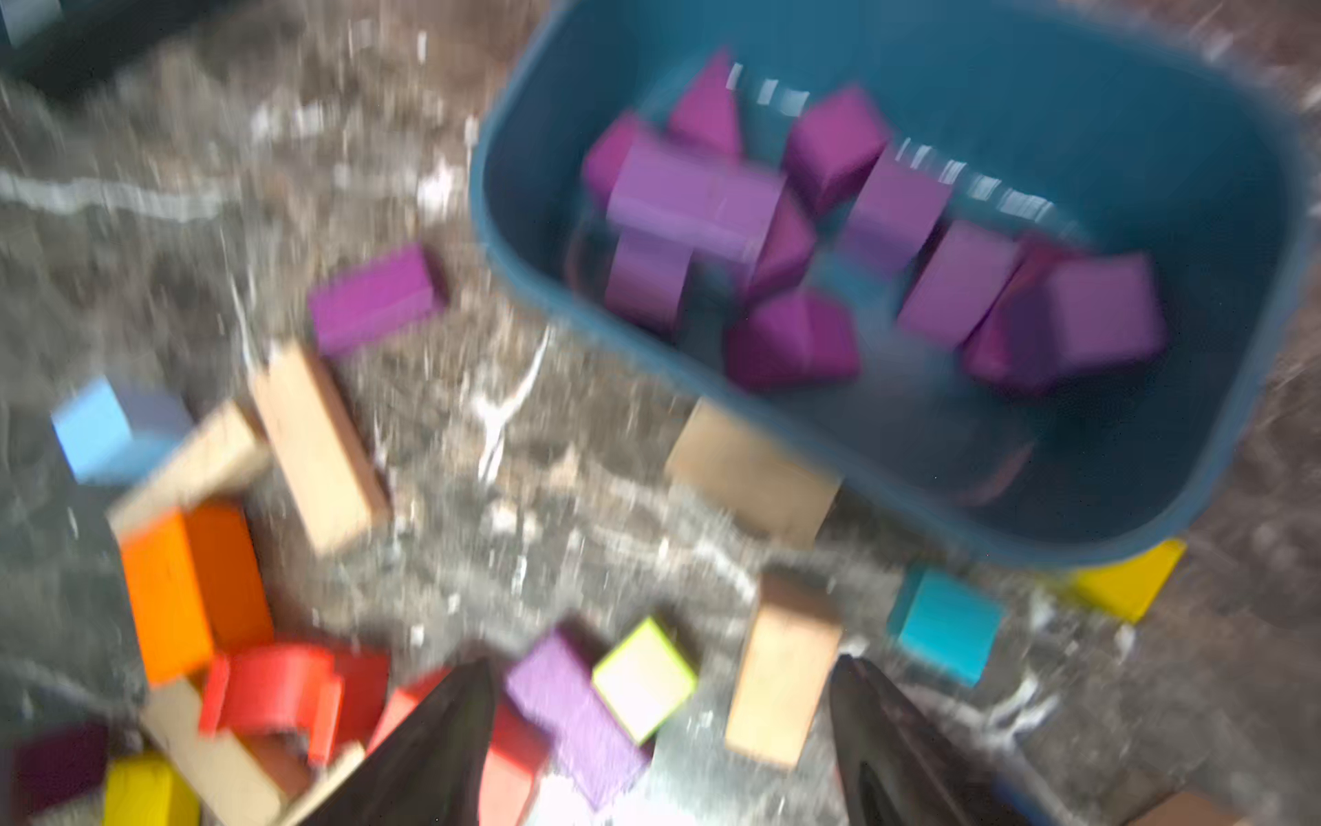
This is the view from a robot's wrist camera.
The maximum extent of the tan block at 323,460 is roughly 9.1 cm.
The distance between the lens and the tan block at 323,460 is 20.5 cm.
